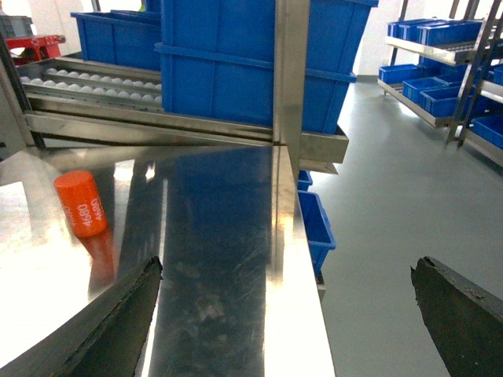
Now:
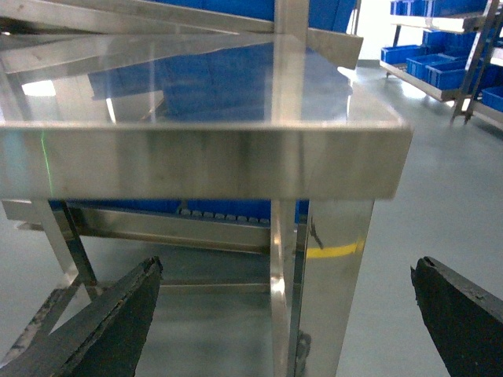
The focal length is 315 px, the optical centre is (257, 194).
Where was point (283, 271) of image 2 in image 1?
hidden
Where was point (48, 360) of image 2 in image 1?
on the gripper
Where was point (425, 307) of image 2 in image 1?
on the gripper
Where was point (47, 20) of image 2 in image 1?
[81, 134]
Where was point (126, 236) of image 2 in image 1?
hidden
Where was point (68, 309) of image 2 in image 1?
hidden
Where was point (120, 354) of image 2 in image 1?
on the gripper
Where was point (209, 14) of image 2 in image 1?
[217, 124]
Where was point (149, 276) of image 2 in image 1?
on the gripper
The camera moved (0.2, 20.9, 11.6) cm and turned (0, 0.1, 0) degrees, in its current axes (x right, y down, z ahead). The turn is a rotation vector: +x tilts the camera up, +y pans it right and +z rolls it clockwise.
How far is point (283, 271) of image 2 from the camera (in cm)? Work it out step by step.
In image 1: hidden, so can't triangulate
Estimated depth ≈ 83.9 cm
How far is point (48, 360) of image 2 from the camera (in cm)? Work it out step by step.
In image 1: it moves with the camera, so can't triangulate
Estimated depth ≈ 6.2 cm
